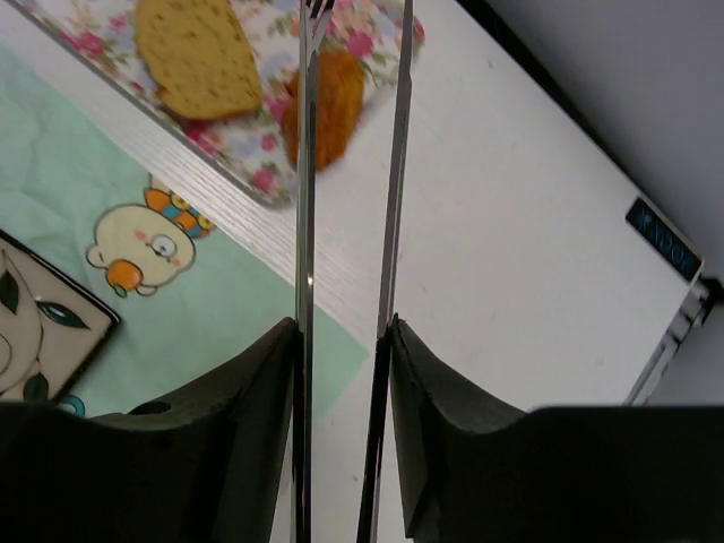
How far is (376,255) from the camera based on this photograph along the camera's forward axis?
0.38 meters

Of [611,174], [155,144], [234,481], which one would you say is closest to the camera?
[234,481]

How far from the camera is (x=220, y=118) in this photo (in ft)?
1.15

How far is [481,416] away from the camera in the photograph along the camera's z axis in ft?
0.23

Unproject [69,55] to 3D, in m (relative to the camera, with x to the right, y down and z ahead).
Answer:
(-0.219, -0.166, 0.328)

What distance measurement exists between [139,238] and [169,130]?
0.286ft

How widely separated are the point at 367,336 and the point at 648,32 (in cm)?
33.2

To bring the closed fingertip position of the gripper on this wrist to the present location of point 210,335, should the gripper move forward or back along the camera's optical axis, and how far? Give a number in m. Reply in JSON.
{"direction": "forward", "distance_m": 0.196}

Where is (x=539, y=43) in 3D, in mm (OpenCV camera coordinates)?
(171, -227, 424)

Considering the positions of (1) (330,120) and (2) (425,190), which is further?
(2) (425,190)

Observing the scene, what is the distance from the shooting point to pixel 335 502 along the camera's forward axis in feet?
1.20

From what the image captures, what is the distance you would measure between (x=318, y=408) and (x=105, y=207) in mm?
227

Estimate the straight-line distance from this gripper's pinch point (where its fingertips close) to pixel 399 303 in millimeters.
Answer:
241

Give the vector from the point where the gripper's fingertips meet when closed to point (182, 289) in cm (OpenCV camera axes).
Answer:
(-13.3, -0.8, 19.2)

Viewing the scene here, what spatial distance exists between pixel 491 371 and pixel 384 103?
0.852 feet

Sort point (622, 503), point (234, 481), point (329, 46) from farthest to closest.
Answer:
point (329, 46), point (234, 481), point (622, 503)

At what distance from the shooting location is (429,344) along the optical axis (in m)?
0.39

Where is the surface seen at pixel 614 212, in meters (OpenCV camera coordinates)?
(0.258, -0.068, 0.449)

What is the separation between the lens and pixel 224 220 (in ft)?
1.16

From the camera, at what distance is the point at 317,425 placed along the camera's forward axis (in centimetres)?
36.5

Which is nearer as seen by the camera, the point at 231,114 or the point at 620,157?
the point at 231,114

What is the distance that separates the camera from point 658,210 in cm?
46.5

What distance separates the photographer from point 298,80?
14.42 inches

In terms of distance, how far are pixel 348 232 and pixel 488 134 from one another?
0.544 ft

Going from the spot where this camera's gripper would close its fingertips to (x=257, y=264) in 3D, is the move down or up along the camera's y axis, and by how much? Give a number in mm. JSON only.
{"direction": "up", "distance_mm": 28}

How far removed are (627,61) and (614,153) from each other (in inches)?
4.06

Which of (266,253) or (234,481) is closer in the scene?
(234,481)
